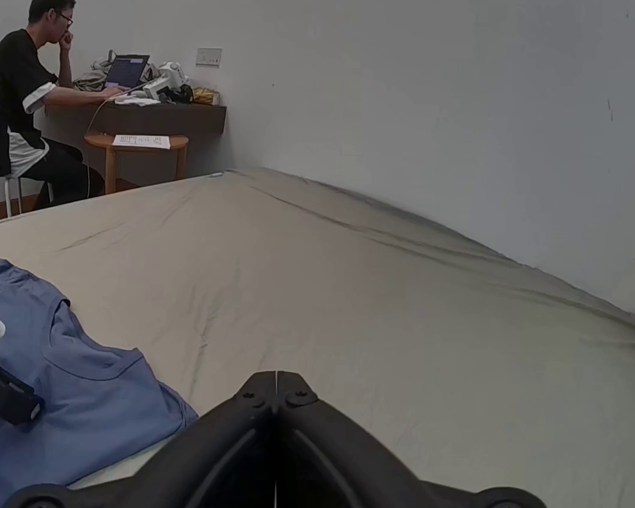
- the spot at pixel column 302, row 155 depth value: 4.8 feet
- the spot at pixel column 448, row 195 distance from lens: 4.0 feet
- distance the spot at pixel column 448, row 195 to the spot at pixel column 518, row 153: 1.0 feet
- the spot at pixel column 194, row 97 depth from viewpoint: 4.7 feet
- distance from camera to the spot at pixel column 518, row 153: 3.5 feet
